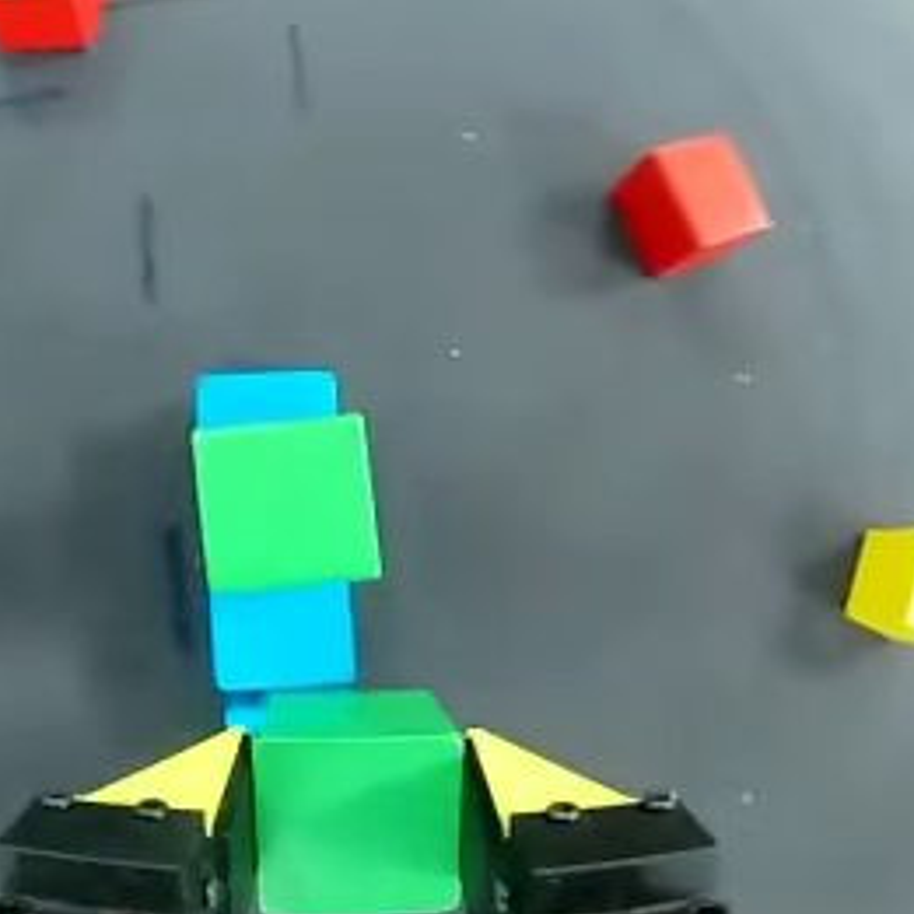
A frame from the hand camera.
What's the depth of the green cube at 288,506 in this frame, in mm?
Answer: 126 mm
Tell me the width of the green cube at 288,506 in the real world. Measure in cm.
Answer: 3.0 cm
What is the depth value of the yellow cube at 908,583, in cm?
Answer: 17.4 cm
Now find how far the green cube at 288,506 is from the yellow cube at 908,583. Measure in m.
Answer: 0.187 m
